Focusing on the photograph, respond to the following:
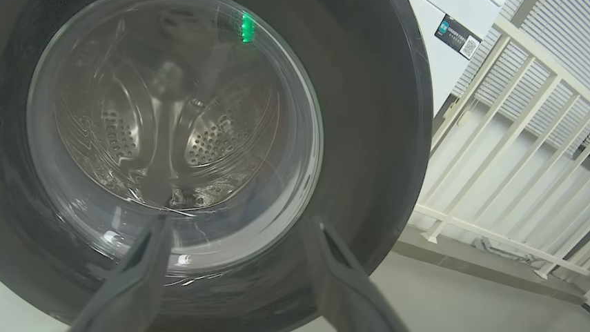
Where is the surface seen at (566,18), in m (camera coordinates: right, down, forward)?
(1.014, -0.551, 1.435)

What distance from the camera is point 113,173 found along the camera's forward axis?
1.345 ft

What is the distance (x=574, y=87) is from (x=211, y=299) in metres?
1.657

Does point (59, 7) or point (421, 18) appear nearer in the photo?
point (59, 7)

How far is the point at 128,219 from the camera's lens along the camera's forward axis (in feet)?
1.416

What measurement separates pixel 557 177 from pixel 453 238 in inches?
21.60

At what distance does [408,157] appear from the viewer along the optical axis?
0.400 meters

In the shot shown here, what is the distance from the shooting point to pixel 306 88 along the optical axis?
1.332 ft

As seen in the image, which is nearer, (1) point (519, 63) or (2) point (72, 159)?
(2) point (72, 159)

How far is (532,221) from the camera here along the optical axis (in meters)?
1.922

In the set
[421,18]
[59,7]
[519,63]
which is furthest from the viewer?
[519,63]

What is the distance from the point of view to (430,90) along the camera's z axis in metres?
0.375

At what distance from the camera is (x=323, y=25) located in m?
0.356

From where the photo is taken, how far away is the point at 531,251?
200.0 centimetres

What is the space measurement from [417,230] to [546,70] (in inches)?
34.06

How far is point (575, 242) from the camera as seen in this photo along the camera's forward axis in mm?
2029

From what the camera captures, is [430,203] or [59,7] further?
[430,203]

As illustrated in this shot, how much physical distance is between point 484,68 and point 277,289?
1.394 metres

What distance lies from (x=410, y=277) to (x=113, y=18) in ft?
5.489

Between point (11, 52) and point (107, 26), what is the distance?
0.095 m

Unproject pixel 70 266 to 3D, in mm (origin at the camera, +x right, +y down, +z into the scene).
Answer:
(-278, 124, 369)

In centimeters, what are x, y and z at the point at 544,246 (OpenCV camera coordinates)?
(136.3, 45.1, 201.6)

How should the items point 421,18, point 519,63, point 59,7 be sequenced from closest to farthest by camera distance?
point 59,7, point 421,18, point 519,63
